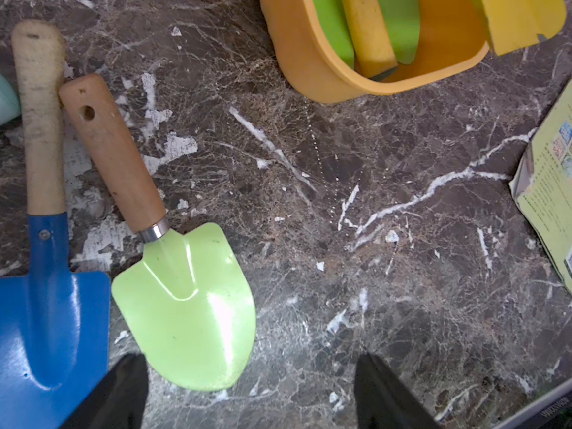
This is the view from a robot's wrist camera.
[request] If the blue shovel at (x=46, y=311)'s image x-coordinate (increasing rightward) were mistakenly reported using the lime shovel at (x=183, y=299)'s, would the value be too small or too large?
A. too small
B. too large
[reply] B
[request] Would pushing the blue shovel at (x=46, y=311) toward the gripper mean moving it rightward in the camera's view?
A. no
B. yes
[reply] B
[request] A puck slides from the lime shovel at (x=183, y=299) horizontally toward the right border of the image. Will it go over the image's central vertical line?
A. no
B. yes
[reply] B
